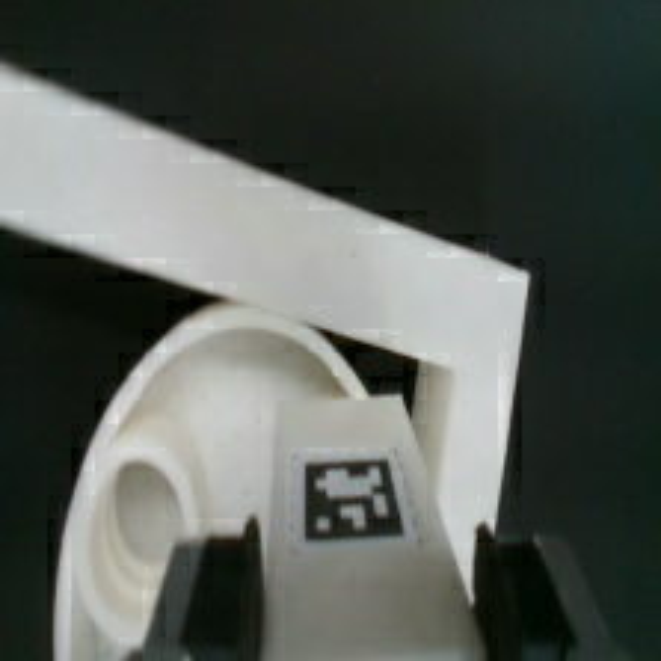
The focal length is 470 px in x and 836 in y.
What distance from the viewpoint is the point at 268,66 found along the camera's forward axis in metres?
0.149

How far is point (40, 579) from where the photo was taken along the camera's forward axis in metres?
0.157

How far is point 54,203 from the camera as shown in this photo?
0.117 meters

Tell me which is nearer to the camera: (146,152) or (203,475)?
(146,152)

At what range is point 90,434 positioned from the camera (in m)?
0.154

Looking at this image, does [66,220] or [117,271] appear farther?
[117,271]

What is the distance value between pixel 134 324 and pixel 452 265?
0.100m

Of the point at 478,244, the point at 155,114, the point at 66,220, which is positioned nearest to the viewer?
the point at 66,220

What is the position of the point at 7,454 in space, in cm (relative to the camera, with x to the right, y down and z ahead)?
(-10.3, 2.2, 15.1)

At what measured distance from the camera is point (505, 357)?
0.471 feet

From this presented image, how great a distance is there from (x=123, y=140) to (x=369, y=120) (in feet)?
0.250

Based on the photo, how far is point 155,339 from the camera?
0.504ft

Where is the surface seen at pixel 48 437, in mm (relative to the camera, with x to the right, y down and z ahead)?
(-90, 19, 152)

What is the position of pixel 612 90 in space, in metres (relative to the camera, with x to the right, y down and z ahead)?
(0.102, -0.049, 0.168)

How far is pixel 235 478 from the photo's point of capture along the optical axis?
0.154m

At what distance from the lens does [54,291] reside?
0.483ft

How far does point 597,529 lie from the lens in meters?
0.189

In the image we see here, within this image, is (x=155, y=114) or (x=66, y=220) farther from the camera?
(x=155, y=114)

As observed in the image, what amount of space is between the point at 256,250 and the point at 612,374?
0.142m

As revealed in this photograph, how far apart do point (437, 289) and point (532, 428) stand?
0.067 m

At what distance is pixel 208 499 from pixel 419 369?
0.249 ft

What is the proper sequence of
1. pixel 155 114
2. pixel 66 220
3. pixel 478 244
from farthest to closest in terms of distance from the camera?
pixel 478 244, pixel 155 114, pixel 66 220

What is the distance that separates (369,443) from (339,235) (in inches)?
1.83
